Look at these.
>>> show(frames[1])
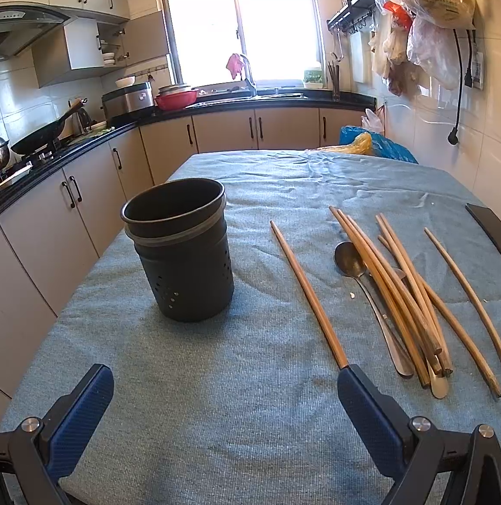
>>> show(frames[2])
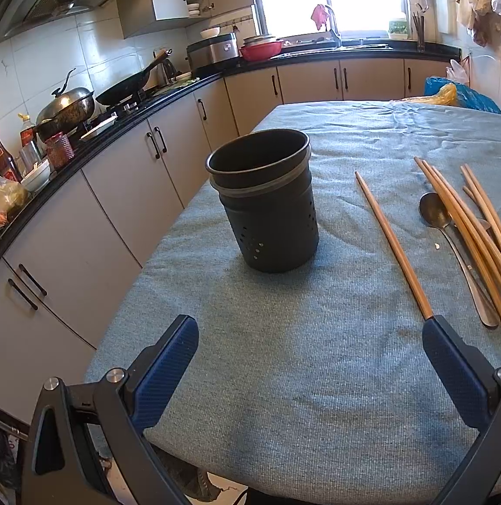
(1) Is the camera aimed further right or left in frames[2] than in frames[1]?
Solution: Left.
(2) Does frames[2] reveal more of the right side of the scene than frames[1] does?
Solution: No.
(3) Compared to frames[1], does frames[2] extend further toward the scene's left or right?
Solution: Left.
